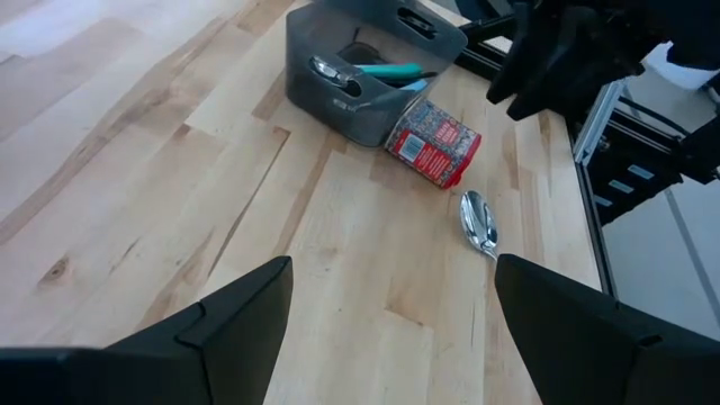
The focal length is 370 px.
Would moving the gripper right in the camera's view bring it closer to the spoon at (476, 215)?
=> yes
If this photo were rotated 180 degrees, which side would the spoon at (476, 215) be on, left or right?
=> left
